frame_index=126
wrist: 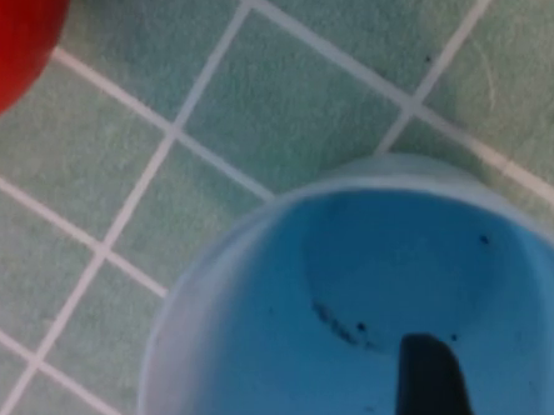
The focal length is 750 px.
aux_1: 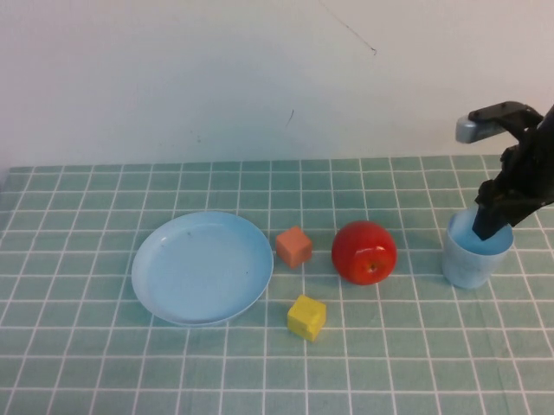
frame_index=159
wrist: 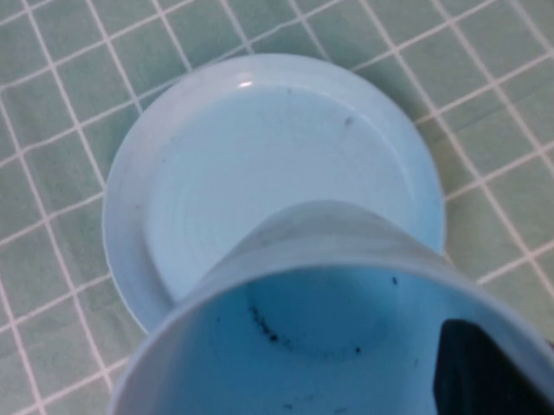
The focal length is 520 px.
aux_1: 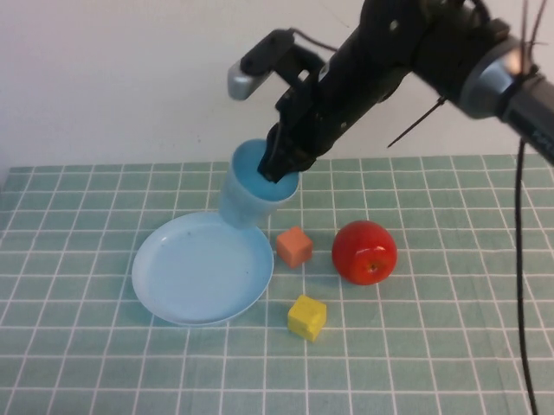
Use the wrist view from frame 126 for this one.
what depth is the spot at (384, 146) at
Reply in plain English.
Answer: From the lens, the spot at (384, 146) is about 22 centimetres away.
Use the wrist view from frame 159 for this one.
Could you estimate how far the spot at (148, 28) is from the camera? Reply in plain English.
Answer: Seen from the camera, the spot at (148, 28) lies at a depth of 37 centimetres.
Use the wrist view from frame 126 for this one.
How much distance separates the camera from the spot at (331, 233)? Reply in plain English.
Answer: Along the camera's viewing axis, the spot at (331, 233) is 21 centimetres out.
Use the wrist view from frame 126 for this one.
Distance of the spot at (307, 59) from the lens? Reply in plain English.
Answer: Measured from the camera, the spot at (307, 59) is 22 centimetres away.
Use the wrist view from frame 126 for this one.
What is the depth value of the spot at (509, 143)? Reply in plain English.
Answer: The spot at (509, 143) lies at roughly 21 centimetres from the camera.
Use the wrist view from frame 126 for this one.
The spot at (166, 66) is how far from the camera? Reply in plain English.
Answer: The spot at (166, 66) has a depth from the camera of 22 centimetres.
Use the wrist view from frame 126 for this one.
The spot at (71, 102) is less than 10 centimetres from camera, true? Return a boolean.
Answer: False
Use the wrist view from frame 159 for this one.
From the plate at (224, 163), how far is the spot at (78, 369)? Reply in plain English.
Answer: The 3D distance between the plate at (224, 163) and the spot at (78, 369) comes to 15 centimetres.
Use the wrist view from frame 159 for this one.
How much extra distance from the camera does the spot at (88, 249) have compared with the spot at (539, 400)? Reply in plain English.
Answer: Depth-wise, the spot at (88, 249) exceeds the spot at (539, 400) by 25 centimetres.
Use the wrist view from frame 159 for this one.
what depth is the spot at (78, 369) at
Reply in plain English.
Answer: The z-distance from the camera to the spot at (78, 369) is 32 centimetres.
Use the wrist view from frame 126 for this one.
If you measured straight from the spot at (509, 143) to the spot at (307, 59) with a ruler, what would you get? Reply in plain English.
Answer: The straight-line distance between the spot at (509, 143) and the spot at (307, 59) is 6 centimetres.
